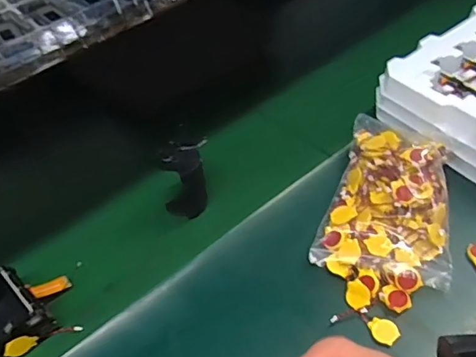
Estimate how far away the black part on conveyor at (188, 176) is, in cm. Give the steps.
Edges: (183, 140), (185, 218)
Physical size ≈ 7.4 cm
Size in pixels = √((185 - 183)² + (218 - 140)²) = 78 px
Focal length ≈ 490 px
Distance from the camera = focal length × physical size / size in pixels = 490 × 7.4 / 78 = 46.5 cm
